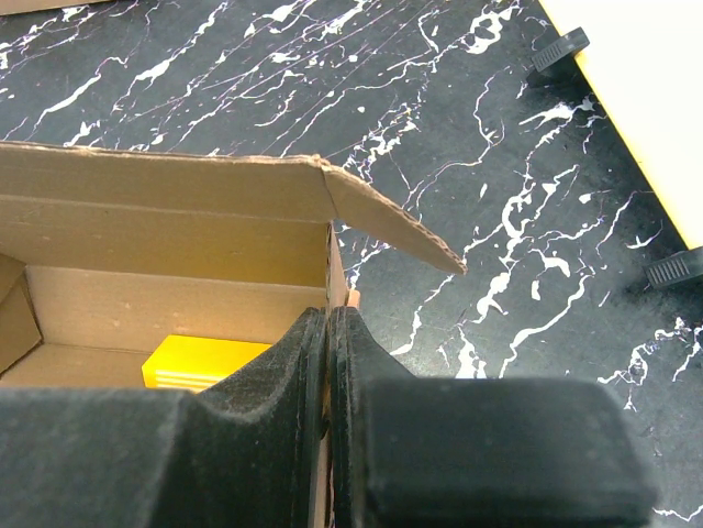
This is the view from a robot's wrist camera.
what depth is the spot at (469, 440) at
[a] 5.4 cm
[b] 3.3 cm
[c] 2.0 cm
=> b
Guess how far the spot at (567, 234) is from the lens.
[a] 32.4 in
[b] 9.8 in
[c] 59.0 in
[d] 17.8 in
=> b
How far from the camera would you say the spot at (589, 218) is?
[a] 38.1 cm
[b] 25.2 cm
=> b
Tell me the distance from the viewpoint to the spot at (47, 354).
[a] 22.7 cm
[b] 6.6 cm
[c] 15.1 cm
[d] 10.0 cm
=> a
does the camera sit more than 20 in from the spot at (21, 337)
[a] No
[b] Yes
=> a
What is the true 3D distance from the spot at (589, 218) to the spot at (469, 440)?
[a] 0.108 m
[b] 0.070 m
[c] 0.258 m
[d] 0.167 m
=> c
